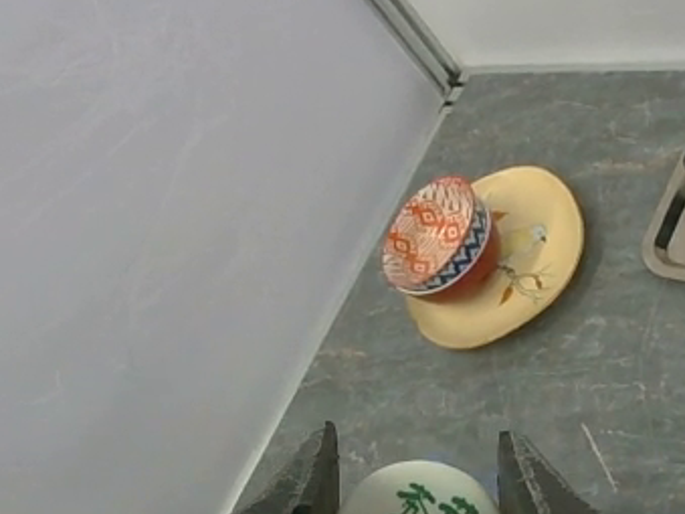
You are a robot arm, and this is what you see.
(1) At what distance from the camera does the spot at (287, 57) appear in cm? No need to be exact. Spell it out.
Solution: ninety centimetres
(2) Can you tell if the spot at (71, 320) is more than 180 centimetres away from the camera? (yes/no)
Solution: no
(3) Quick one: the spot at (552, 239) nearer the lens than the spot at (285, 494)? (yes/no)
Solution: no
(4) Distance of the spot at (136, 241) from the lens in cm? No need to be exact. Spell it out.
Solution: eighty-two centimetres
(5) Distance of the spot at (287, 57) relative to the spot at (71, 320) in cm? No need to be exact. Spell it out.
Solution: thirty-six centimetres
(6) Is the camera more than 42 centimetres away from the spot at (599, 5)? (yes/no)
Solution: yes
